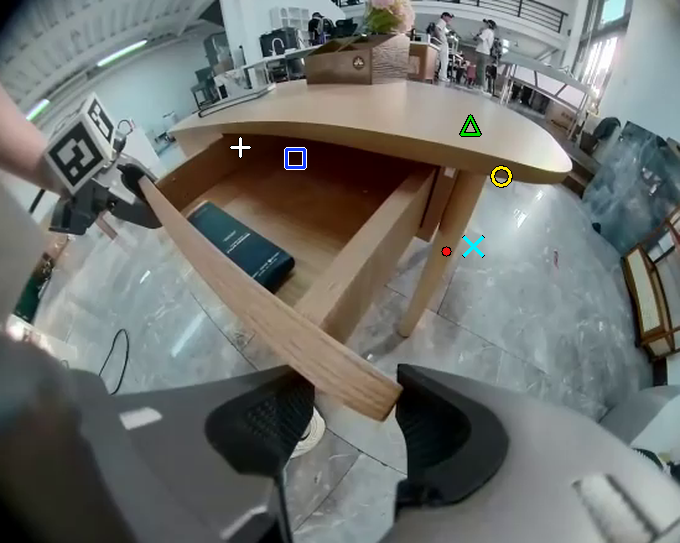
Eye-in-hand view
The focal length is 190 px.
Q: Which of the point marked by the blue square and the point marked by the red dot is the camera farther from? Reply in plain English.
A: That would be the point marked by the blue square.
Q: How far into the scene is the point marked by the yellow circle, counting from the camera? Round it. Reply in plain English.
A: Approximately 4 in.
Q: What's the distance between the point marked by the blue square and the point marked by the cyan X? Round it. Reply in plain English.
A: roughly 25 in
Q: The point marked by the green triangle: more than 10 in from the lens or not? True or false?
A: False
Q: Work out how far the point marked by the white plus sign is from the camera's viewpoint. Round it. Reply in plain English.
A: 11 in, roughly.
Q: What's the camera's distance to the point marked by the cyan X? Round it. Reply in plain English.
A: Somewhere near 23 in.
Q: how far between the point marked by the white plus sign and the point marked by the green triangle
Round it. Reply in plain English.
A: Estimated: 14 in.
